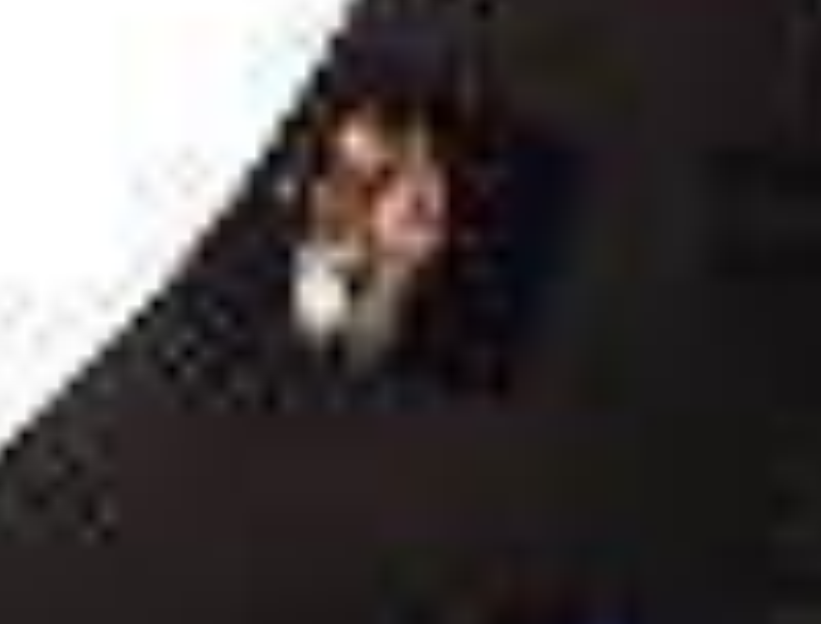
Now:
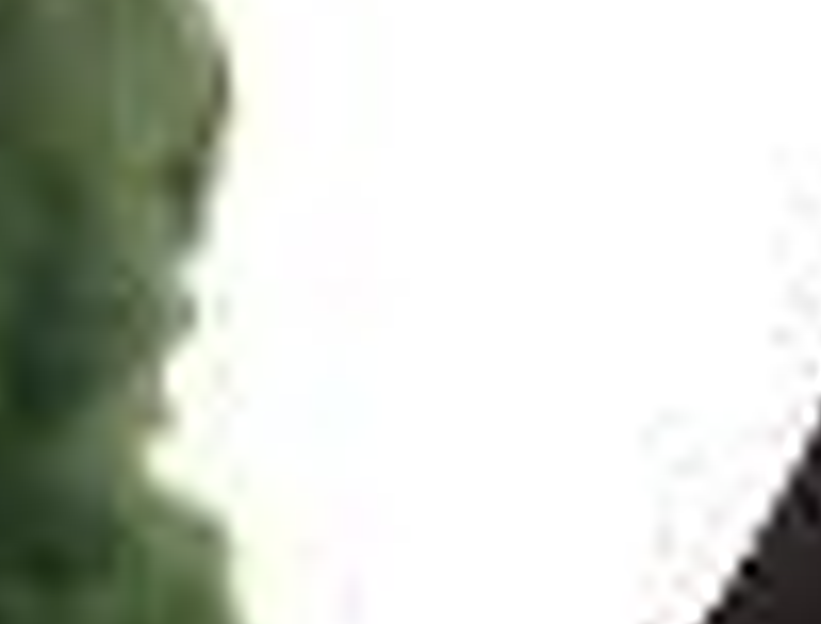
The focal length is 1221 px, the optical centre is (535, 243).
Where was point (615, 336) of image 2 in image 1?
[7, 121]
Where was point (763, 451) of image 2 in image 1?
[137, 247]
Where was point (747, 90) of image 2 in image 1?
out of view
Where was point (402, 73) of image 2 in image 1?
out of view
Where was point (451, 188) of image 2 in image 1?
out of view
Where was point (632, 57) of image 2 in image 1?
out of view
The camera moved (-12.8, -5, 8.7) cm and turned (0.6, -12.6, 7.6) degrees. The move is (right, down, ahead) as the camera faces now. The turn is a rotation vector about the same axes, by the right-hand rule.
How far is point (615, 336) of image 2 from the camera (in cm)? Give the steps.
Same point in image 1: (7, 121)
Lens distortion: too large to triangulate
Depth ≈ 38.6 cm
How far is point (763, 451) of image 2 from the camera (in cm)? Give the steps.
Same point in image 1: (137, 247)
Lens distortion: too large to triangulate
Depth ≈ 41.3 cm
